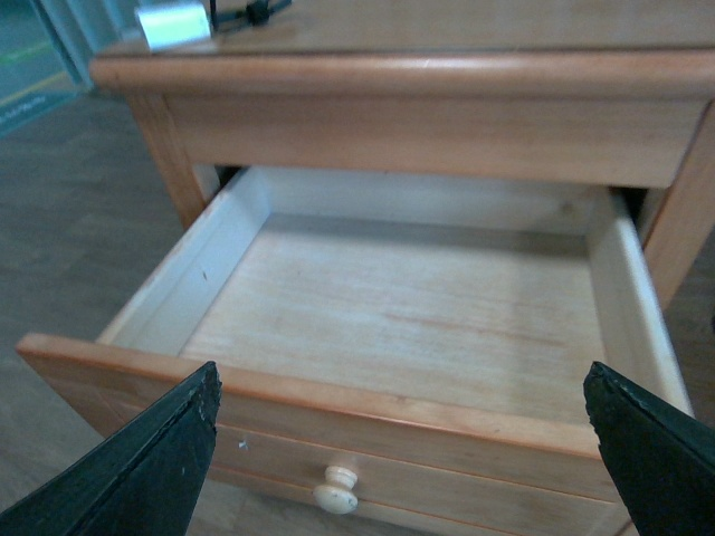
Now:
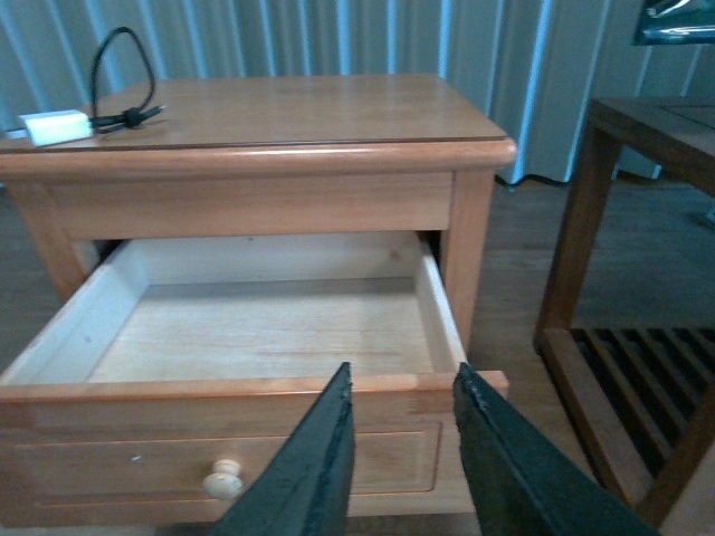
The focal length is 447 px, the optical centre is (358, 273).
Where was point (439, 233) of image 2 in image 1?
[648, 190]
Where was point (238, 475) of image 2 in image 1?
[354, 487]
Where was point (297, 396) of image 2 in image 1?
[444, 433]
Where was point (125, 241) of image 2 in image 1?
[247, 167]
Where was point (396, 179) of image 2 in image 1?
[609, 110]
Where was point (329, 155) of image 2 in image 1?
[515, 71]
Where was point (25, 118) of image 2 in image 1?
[139, 13]
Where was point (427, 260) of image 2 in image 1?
[622, 226]
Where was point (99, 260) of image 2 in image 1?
[220, 185]
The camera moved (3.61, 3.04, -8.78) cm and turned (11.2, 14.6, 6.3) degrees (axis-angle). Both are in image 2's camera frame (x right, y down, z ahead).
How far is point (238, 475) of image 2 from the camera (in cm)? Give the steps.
Same point in image 1: (354, 487)
Lens distortion: small
Corrected for the turn = (354, 487) rotated by (-11.2, -14.6, -6.3) degrees = (262, 622)
Parallax in y = 622 - 475 = 147 px
Pixels from centre = 622 - 273 = 349 px
Depth = (focal length × move down - pixels from centre × move ahead) / parallax = (447 × 3.04 - 349 × (-8.78)) / 147 = (1358.88 - (-3064.22)) / 147 = 4423.1 / 147 = 30.1 cm
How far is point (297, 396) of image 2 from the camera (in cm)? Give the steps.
Same point in image 1: (444, 433)
Lens distortion: small
Corrected for the turn = (444, 433) rotated by (-11.2, -14.6, -6.3) degrees = (355, 530)
Parallax in y = 530 - 396 = 134 px
Pixels from centre = 530 - 273 = 257 px
Depth = (focal length × move down - pixels from centre × move ahead) / parallax = (447 × 3.04 - 257 × (-8.78)) / 134 = (1358.88 - (-2256.46)) / 134 = 3615.34 / 134 = 27.0 cm
